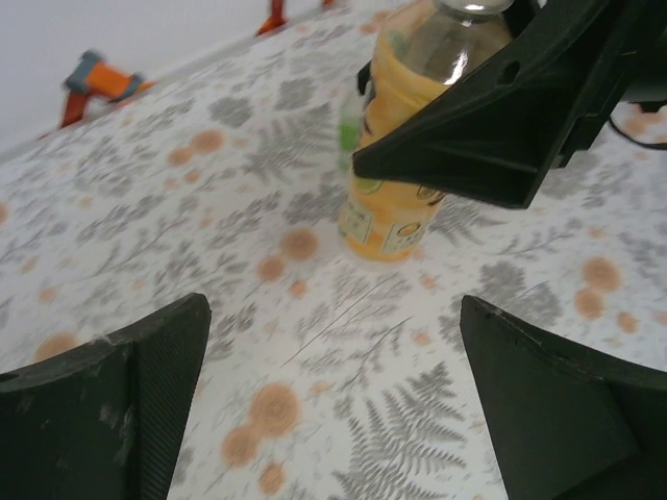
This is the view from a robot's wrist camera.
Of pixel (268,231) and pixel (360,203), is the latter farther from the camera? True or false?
false
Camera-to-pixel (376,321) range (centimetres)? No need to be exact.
41 cm
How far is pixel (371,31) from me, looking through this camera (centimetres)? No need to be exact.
63 cm
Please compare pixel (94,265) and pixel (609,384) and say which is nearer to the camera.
pixel (609,384)
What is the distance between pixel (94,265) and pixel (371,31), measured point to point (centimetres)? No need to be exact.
52 cm
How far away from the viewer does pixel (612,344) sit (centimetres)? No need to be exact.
40 cm
